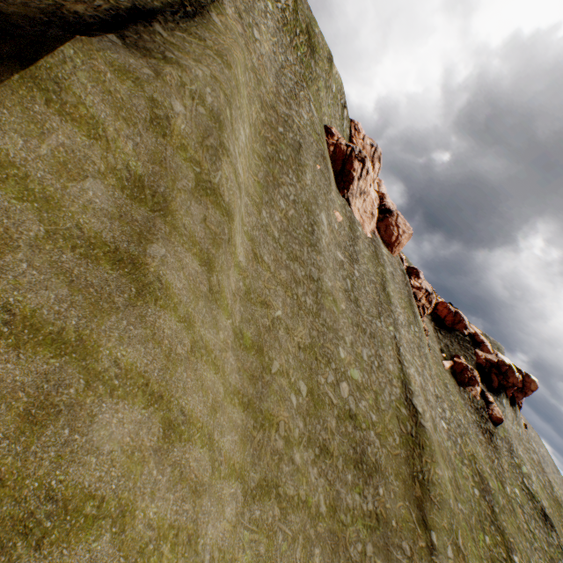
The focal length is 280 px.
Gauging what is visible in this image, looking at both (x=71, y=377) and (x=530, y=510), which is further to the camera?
(x=530, y=510)

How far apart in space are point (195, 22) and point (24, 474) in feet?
86.9

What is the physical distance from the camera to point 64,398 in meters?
7.40

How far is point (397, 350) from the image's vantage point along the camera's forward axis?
34.9m

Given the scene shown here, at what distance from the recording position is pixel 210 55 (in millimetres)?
18125

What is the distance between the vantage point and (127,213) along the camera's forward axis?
1092cm

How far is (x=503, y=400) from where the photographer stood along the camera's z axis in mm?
56906

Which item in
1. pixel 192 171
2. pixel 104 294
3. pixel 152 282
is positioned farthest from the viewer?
pixel 192 171

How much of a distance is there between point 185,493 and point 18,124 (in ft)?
42.4

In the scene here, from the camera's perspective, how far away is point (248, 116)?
23781mm

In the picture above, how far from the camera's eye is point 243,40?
28156mm

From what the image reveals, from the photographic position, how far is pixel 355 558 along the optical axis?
712 inches

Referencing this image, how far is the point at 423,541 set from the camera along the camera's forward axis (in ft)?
75.0

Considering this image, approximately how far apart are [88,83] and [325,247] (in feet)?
78.0

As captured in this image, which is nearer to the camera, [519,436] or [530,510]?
[530,510]

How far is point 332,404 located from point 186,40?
27178mm

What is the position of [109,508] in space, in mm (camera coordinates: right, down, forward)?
(-4584, 6038, 7504)

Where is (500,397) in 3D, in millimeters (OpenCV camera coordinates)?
(44467, 23436, 57031)

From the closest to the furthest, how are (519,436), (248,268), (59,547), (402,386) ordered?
(59,547), (248,268), (402,386), (519,436)

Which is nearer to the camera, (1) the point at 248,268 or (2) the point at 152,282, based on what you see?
(2) the point at 152,282

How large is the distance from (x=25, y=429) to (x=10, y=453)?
49cm

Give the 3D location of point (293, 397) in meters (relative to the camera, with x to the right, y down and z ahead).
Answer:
(0.82, 7.97, 19.41)

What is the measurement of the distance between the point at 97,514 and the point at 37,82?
12895mm
